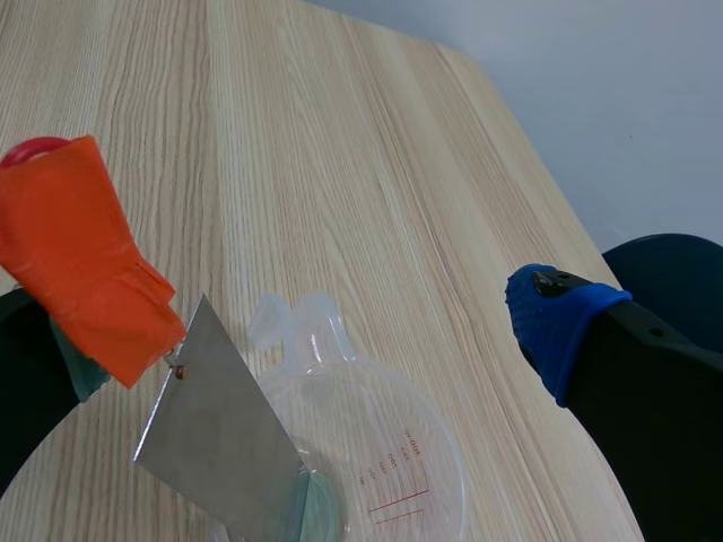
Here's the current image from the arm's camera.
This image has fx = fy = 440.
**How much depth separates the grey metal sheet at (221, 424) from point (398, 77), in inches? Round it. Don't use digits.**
Sixteen inches.

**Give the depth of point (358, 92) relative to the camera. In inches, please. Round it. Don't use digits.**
Nineteen inches.

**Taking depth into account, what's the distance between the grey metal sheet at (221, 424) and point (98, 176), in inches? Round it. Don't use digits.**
Three inches.

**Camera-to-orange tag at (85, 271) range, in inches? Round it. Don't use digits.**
Three inches.

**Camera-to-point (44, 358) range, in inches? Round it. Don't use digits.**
Three inches.

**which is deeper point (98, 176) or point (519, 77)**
Point (519, 77).

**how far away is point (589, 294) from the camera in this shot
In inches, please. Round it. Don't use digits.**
Three inches.

